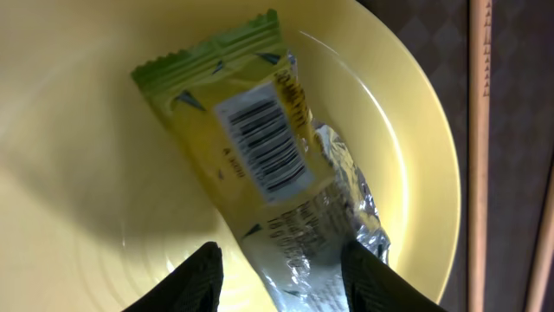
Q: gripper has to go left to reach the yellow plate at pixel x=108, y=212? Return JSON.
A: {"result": true}
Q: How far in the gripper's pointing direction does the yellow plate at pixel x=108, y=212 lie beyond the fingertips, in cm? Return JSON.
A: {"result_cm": 0.7}
